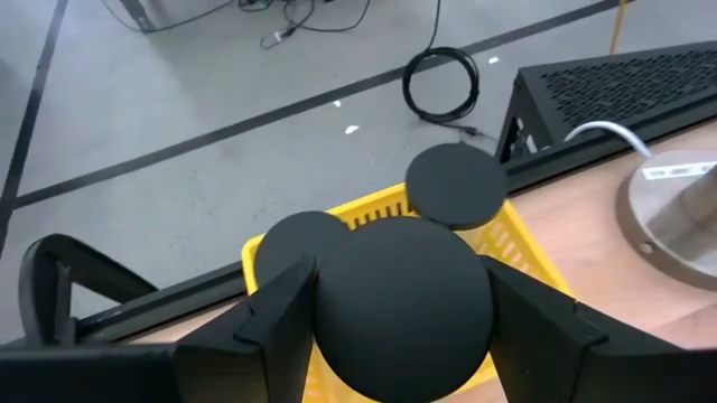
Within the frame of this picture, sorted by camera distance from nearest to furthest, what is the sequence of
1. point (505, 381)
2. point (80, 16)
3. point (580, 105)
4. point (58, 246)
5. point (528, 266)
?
point (505, 381) → point (528, 266) → point (58, 246) → point (580, 105) → point (80, 16)

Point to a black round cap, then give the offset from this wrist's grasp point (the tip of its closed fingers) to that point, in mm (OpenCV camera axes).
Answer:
(394, 301), offset (-2, 4, -24)

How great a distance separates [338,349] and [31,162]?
2.327m

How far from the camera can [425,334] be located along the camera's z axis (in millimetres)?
83

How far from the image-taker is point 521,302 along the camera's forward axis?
7.8cm

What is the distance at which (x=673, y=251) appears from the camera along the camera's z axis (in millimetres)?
218

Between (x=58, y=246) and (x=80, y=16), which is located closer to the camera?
(x=58, y=246)

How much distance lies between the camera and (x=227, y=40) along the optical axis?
2107mm

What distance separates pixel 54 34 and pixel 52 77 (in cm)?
52.8

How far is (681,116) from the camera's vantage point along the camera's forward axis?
27.7 centimetres

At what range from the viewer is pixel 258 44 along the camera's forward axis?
203.7 cm

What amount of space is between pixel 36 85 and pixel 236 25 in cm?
123.9

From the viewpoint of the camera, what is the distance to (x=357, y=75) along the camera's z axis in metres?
1.753

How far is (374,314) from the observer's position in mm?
85

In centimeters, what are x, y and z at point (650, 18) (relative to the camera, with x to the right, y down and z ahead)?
(132.2, -85.6, 164.4)

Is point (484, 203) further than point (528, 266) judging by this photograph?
No

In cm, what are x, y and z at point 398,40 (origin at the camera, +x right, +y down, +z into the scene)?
(19.0, -84.7, 186.0)

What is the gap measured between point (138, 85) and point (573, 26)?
7.477ft
